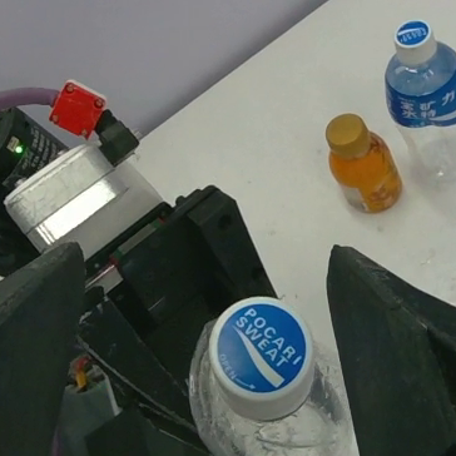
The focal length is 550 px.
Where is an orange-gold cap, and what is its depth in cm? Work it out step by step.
Position in the image: (346, 130)
Endpoints: (338, 117), (357, 155)
Apparent size = sqrt((357 - 338)^2 + (155 - 117)^2) = 42 px
Real size ≈ 4.2 cm
Distance = focal length * real size / apparent size = 550 * 4.2 / 42 = 55.0 cm
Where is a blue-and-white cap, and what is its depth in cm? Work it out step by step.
Position in the image: (261, 350)
Endpoints: (261, 297), (261, 419)
Apparent size = 419 - 297 = 122 px
Real size ≈ 3.6 cm
Distance = focal length * real size / apparent size = 550 * 3.6 / 122 = 16.2 cm
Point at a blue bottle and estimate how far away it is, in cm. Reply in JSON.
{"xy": [427, 84], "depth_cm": 46.0}
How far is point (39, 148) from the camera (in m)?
0.29
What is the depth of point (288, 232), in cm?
64.4
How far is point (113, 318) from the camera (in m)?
0.24
